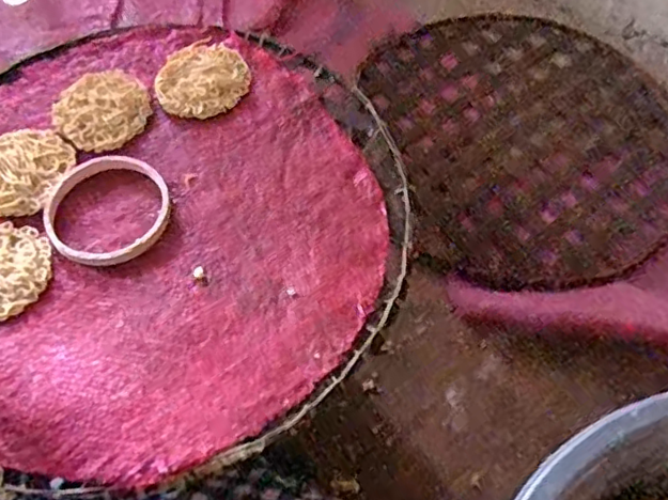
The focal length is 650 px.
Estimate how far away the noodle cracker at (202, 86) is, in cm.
54.1
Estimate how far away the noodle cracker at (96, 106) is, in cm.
52.5
